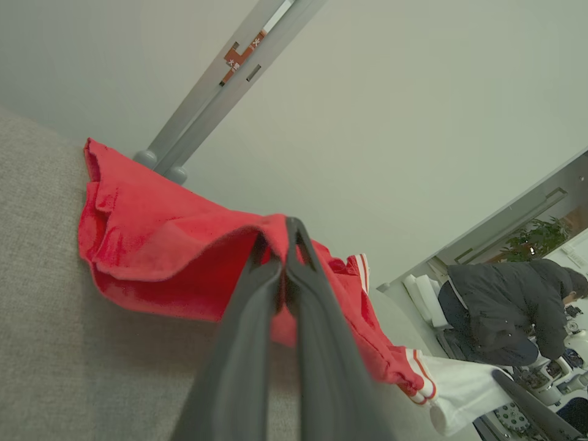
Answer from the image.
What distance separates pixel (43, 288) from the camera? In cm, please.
14.8 cm.
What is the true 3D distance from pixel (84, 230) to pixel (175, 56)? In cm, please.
40.8 cm.
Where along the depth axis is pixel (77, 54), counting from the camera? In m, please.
0.429 m.
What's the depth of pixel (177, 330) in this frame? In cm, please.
19.5 cm.
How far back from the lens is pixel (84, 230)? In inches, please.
7.3 in.
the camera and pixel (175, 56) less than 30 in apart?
Yes.
